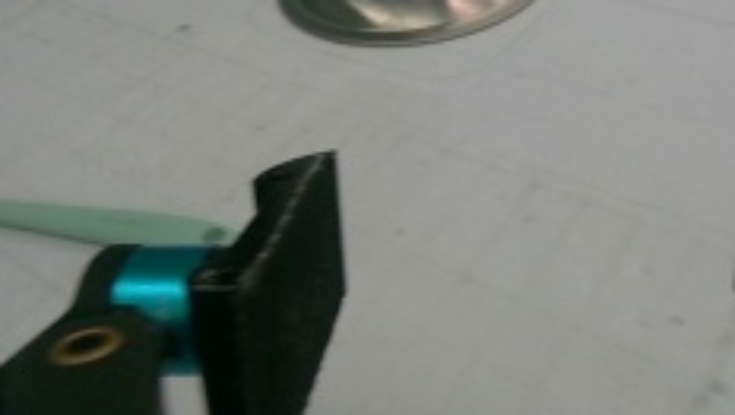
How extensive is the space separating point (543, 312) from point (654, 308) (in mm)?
33

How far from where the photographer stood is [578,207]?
22.9 centimetres

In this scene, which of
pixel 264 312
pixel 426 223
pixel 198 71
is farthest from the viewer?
pixel 198 71

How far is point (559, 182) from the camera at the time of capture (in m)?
0.24

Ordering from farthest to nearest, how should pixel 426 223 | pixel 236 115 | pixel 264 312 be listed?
1. pixel 236 115
2. pixel 426 223
3. pixel 264 312

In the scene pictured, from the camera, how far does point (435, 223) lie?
0.777ft

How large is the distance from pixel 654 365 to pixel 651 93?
12.7cm

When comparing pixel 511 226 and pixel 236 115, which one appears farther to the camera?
pixel 236 115

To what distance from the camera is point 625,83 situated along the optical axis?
0.27 metres

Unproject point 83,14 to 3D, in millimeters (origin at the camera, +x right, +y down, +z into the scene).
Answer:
(-153, -107, 399)

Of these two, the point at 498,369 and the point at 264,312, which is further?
the point at 498,369

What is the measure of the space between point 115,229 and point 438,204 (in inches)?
4.57

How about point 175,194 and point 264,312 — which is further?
point 175,194

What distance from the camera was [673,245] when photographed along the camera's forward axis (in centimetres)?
20.9

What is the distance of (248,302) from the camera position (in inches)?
2.87

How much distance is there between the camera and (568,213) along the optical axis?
8.98 inches

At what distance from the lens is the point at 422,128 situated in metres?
0.27

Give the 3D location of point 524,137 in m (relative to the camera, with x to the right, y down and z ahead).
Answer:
(0.061, -0.027, 0.259)

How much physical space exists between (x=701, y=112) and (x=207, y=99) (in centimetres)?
21.0

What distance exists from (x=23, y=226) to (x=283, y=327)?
225 millimetres

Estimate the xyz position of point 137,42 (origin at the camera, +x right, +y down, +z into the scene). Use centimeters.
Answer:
(-11.4, -8.4, 36.5)

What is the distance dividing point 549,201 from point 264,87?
0.14m

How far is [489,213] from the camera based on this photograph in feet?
0.77
